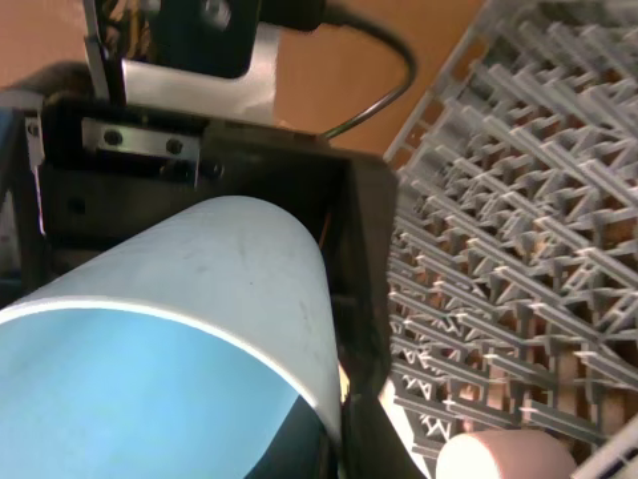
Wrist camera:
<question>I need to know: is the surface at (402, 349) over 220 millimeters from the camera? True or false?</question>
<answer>True.</answer>
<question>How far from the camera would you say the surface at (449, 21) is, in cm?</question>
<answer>80.6 centimeters.</answer>
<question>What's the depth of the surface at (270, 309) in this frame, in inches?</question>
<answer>3.2 inches.</answer>
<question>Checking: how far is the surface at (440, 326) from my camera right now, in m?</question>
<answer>0.507 meters.</answer>
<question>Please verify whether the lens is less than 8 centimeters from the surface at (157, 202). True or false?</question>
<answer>False.</answer>
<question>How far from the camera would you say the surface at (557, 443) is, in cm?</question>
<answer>32.6 centimeters.</answer>
